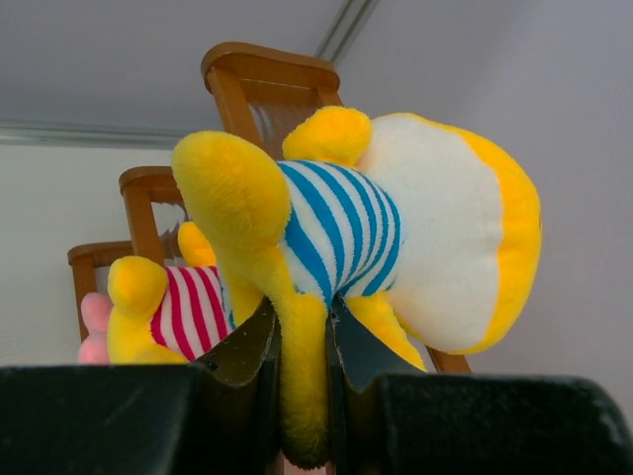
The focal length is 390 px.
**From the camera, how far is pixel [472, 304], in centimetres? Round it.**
15

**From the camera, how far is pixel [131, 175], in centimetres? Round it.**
33

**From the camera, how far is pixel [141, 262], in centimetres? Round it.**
23

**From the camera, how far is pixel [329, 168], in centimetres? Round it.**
13

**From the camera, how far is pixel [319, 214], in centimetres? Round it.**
11

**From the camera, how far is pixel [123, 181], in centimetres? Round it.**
33

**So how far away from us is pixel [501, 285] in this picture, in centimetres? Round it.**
15

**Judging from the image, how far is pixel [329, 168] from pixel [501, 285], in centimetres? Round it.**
8

